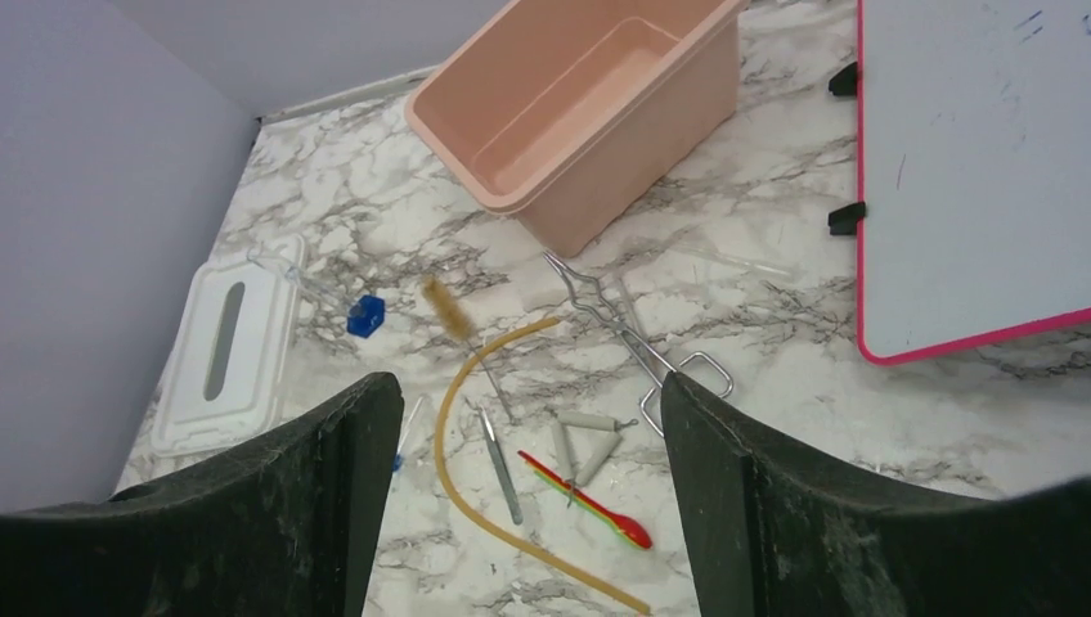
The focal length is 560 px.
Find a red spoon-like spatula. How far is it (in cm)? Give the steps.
Position in the image: (591, 499)
Edge pixels: (521, 450), (652, 545)
Span in the image = sqrt((652 - 521)**2 + (545 - 450)**2) = 162 px
True span ~ 14.3 cm
Depth = focal length * true span / span in the image = 560 * 14.3 / 162 = 49.4 cm
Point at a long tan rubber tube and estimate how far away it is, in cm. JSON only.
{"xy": [440, 431], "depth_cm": 56.5}
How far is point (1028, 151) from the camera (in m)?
0.335
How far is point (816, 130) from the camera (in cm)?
53.0
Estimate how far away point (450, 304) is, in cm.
61.6
